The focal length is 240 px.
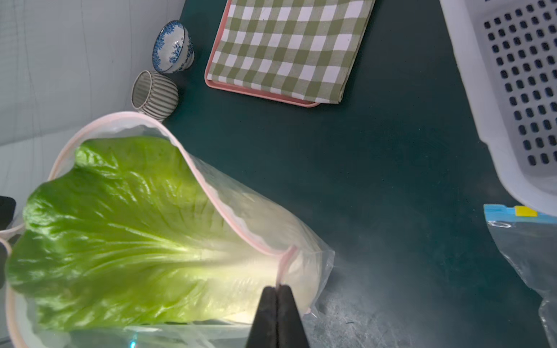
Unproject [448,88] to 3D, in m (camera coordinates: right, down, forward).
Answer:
(0.218, -0.103, 0.314)

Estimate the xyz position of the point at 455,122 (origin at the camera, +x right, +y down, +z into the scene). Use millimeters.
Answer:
(219, -60, 305)

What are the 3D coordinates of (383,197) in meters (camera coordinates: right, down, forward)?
(0.141, 0.029, 0.335)

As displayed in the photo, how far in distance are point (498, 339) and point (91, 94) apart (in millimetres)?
821

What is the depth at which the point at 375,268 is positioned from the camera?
32.8 centimetres

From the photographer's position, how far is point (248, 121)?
1.554 feet

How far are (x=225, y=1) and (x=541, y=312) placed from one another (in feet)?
2.337

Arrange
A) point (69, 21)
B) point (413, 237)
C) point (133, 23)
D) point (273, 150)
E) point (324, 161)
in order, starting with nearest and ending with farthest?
point (413, 237)
point (324, 161)
point (273, 150)
point (69, 21)
point (133, 23)

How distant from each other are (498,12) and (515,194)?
0.760ft

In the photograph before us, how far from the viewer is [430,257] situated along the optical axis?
30.0 centimetres

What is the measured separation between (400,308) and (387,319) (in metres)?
0.021

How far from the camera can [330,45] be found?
0.393 metres

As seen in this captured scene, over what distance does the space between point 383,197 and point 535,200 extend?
0.157 m

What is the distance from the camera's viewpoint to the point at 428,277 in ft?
0.980

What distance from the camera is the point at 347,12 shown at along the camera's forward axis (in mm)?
387

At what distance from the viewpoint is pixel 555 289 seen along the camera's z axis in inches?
9.76

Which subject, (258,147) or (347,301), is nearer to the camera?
(347,301)

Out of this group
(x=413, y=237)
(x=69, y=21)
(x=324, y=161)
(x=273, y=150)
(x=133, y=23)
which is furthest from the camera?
(x=133, y=23)

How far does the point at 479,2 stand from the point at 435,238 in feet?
0.864

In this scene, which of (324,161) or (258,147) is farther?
(258,147)

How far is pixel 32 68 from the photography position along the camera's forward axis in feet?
1.567

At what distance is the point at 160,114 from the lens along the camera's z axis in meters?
0.562
